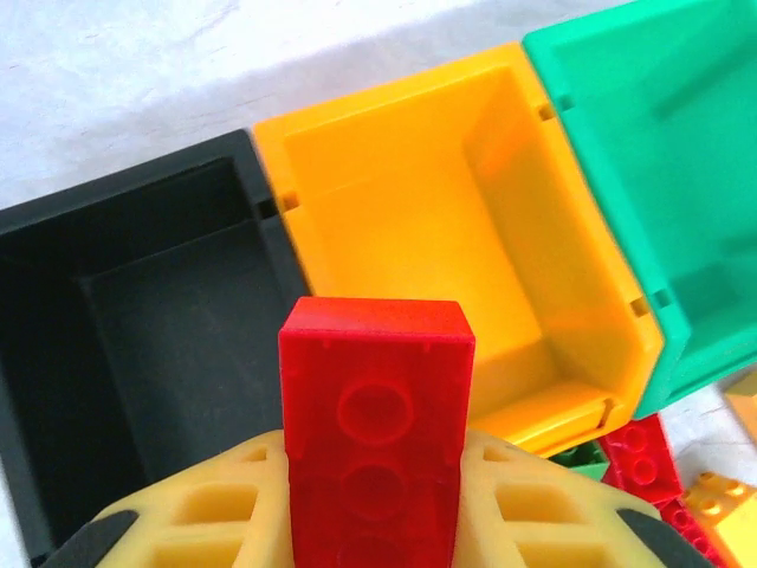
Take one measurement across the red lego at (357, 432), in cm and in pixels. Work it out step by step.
Physical span ≈ 3.0 cm
Opposite edges: (284, 432), (465, 432)
Span in pixels = 465 - 284 = 181 px
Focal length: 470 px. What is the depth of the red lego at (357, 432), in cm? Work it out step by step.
Depth = focal length * physical span / span in pixels = 470 * 3.0 / 181 = 7.8 cm
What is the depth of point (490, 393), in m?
0.25
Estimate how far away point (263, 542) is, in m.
0.06
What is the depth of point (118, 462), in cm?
21.8
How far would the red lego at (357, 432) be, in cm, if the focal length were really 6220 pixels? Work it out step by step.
Depth = focal length * physical span / span in pixels = 6220 * 3.0 / 181 = 103.1 cm
